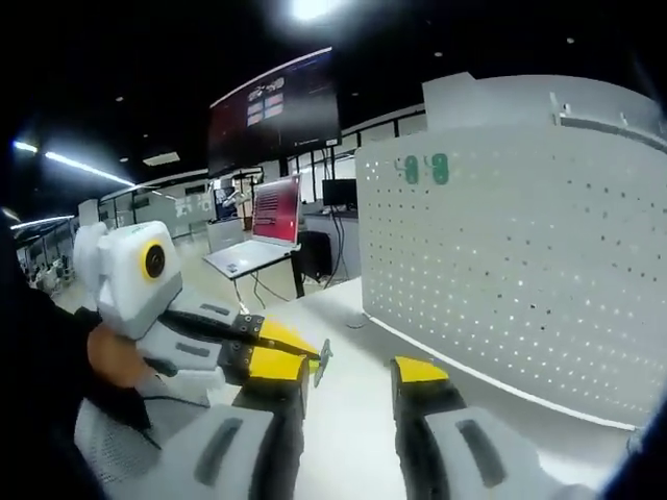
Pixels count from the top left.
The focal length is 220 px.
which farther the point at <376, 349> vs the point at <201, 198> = The point at <201, 198>.
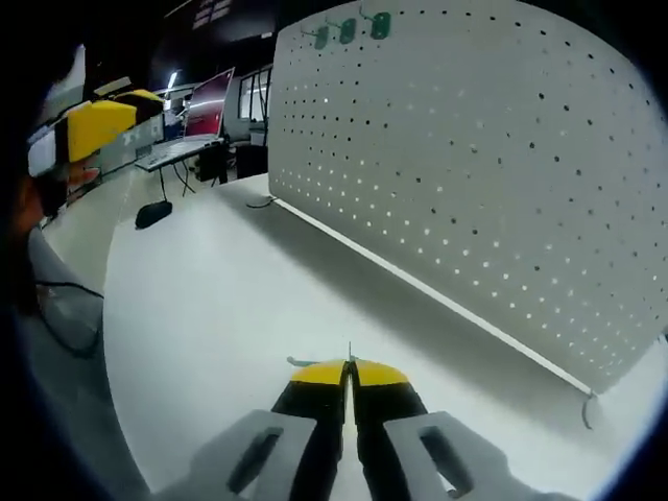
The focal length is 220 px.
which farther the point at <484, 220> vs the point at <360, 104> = The point at <360, 104>.
